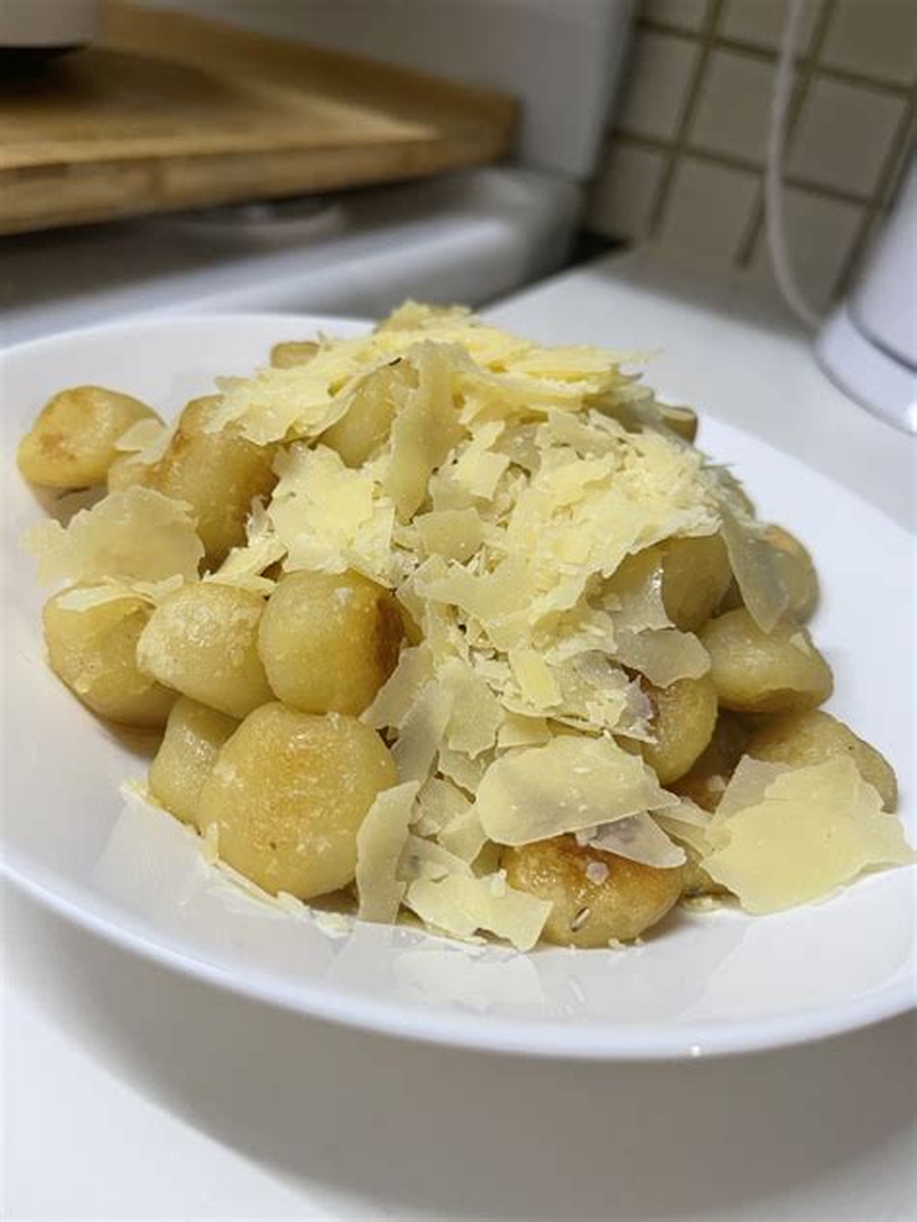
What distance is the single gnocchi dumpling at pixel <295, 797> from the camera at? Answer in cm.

26.9 centimetres

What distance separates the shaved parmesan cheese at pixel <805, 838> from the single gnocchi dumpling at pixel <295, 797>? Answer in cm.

7.7 centimetres

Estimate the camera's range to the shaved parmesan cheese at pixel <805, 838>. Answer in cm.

27.9 centimetres

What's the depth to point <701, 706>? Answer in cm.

29.0 centimetres

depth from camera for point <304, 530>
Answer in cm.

29.7 centimetres

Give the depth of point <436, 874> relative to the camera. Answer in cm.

27.3 centimetres

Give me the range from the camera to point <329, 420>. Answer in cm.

31.0 centimetres

